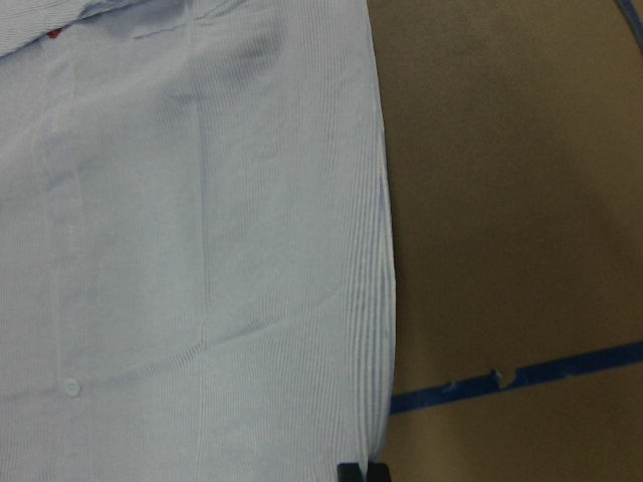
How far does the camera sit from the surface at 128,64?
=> 35.6 centimetres
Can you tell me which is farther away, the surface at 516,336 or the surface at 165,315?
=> the surface at 165,315
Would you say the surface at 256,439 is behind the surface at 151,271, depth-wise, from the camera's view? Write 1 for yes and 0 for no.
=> 0
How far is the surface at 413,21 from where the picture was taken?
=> 29.8 centimetres
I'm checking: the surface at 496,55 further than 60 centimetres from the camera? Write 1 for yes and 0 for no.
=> 0
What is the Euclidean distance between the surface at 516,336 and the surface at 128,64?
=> 33.2 centimetres
